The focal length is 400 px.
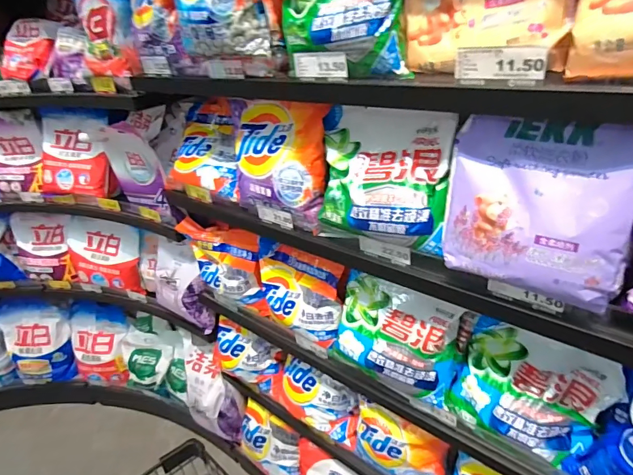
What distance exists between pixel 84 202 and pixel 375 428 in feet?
3.66

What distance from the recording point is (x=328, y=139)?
26.22 inches

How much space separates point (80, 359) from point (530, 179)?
76.33 inches

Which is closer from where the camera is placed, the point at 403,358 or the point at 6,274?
the point at 403,358

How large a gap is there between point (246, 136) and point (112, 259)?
935mm

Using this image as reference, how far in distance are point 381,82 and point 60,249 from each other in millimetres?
1469

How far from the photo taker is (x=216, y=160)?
921mm

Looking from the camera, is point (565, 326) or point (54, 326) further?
point (54, 326)

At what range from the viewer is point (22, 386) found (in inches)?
76.68

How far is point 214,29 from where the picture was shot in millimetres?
603

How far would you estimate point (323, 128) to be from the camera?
2.198ft

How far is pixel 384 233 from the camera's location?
59.2 centimetres

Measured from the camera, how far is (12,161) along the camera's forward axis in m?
1.34

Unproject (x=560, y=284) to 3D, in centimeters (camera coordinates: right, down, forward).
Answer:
(27.3, 5.2, 44.7)

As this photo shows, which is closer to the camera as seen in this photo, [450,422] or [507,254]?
[507,254]

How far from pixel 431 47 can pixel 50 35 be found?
1.06 meters

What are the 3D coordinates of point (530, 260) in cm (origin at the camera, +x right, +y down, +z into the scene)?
(24.6, 2.6, 45.8)

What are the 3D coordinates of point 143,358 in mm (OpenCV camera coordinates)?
(-731, 512, 1691)

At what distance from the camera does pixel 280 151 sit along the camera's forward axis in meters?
0.73

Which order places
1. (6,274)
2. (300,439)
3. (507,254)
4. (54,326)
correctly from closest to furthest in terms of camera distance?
(507,254), (300,439), (6,274), (54,326)

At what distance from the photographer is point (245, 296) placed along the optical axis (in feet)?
3.35

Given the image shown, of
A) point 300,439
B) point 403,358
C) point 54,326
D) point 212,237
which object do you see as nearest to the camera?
point 403,358

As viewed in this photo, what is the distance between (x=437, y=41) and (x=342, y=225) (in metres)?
0.29
